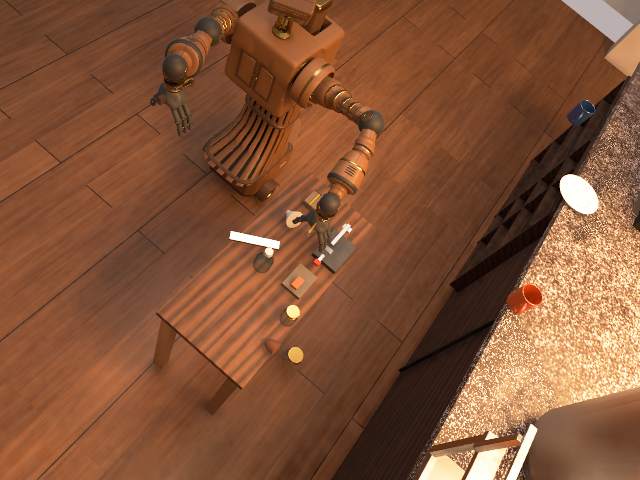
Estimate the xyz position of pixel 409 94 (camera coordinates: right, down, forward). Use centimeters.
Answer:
(64.9, -105.6, 383.1)

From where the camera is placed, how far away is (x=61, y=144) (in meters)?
2.785

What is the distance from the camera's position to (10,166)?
8.675 ft

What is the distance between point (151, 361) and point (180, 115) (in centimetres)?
124.0

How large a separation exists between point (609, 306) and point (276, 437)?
154.9cm

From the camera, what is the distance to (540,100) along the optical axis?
4.305 m

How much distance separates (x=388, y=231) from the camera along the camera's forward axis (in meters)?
3.217

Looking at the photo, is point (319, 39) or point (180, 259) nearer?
point (319, 39)

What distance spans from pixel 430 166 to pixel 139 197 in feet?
6.214

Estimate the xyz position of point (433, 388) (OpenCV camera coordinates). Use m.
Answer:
(0.466, 0.610, 2.169)

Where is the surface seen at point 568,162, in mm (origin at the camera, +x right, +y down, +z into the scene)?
(1316, -410, 2797)

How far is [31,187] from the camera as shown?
263.0cm

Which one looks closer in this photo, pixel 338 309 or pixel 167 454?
pixel 167 454

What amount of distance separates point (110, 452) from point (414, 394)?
132.3 centimetres

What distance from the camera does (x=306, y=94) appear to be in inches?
81.74

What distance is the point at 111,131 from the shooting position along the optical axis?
291.5 cm

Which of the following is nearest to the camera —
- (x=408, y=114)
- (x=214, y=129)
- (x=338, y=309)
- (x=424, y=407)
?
(x=424, y=407)

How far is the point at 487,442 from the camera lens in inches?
47.96

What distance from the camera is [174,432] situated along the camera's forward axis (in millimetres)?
2342

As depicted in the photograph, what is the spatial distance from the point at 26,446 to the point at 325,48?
2.026 m

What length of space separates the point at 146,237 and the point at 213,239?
13.40 inches

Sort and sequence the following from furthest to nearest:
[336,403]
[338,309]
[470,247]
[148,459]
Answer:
[470,247] > [338,309] > [336,403] > [148,459]
